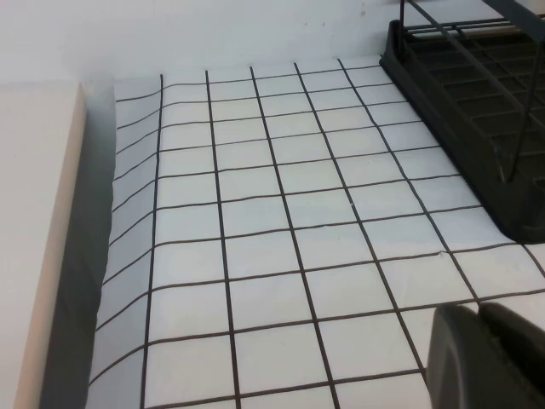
(1) Estimate the camera's range to pixel column 175, row 213.
Solution: Approx. 418mm
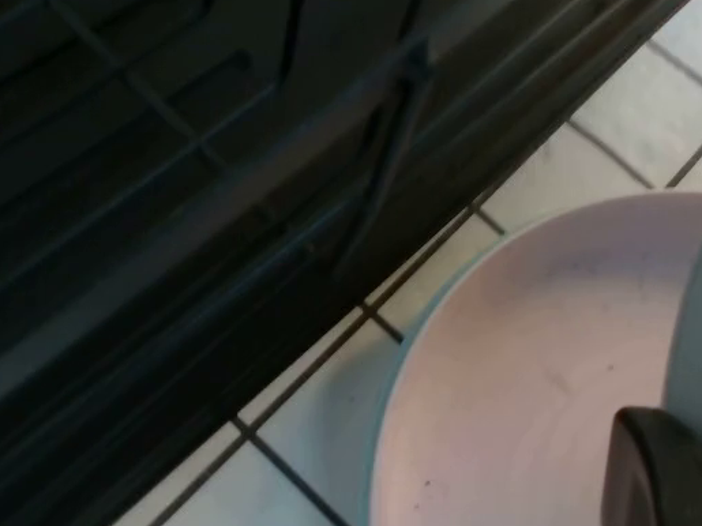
(2) Estimate the camera's range to the pale pink plate at pixel column 540, row 387.
Solution: Approx. 283mm
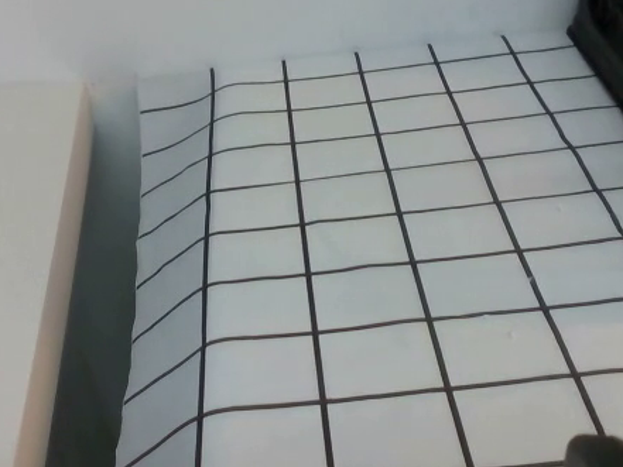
(3) Estimate the camera's range to pixel column 514, row 157.
Solution: Approx. 507mm
